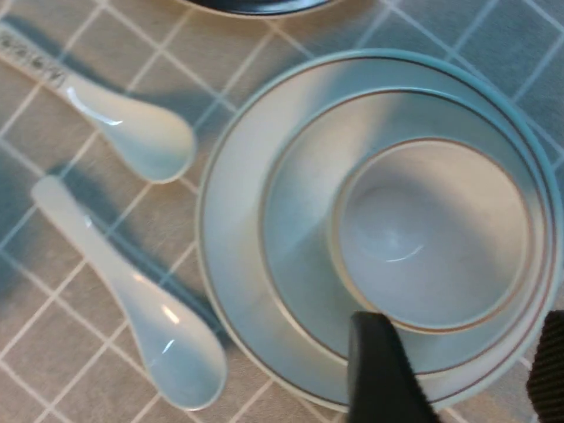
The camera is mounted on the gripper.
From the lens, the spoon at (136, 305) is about 27.1 cm away.
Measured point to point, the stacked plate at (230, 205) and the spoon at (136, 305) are 7.3 cm apart.
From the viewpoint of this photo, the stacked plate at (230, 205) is 25.9 cm away.
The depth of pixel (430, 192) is 27.2 cm.
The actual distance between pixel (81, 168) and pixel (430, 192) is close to 17.8 cm.
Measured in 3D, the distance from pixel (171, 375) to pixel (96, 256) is 7.3 cm.
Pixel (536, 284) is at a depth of 27.3 cm.
